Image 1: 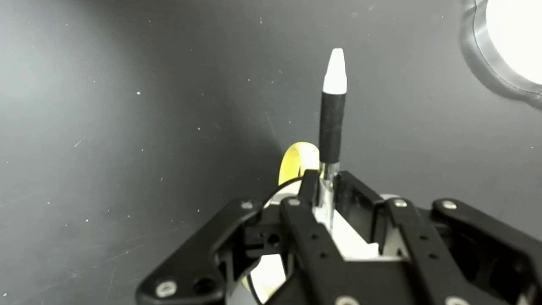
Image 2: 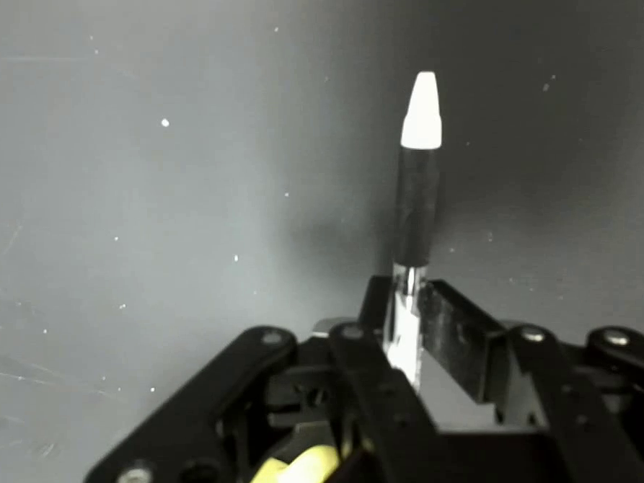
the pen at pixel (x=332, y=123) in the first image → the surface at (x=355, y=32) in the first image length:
0.249 m
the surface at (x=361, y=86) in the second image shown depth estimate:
0.199 m
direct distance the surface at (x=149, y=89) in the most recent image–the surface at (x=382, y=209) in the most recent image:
0.101 m
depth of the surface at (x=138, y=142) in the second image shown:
0.208 m
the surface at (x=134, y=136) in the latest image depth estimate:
0.207 m
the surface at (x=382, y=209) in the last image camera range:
0.210 m
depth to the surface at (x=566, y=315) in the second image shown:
0.215 m
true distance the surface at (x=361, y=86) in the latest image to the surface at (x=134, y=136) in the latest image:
0.090 m
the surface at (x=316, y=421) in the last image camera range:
0.121 m
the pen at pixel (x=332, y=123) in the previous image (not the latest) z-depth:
0.147 m
